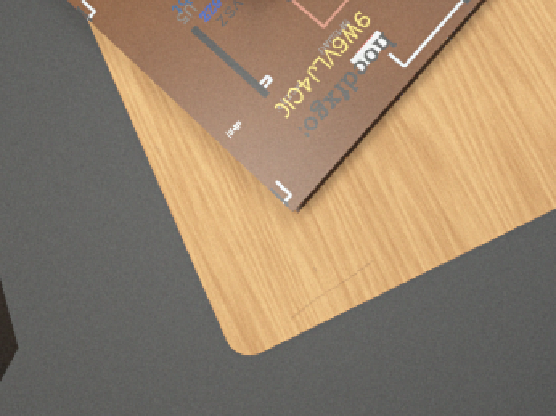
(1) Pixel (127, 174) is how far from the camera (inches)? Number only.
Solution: 15.2
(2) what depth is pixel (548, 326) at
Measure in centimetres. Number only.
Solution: 33.5
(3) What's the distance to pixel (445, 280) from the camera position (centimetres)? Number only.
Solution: 34.6
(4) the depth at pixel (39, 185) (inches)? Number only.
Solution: 15.6
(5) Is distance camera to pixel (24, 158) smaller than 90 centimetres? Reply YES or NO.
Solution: YES
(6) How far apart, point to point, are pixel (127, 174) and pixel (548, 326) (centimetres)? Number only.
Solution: 20.1
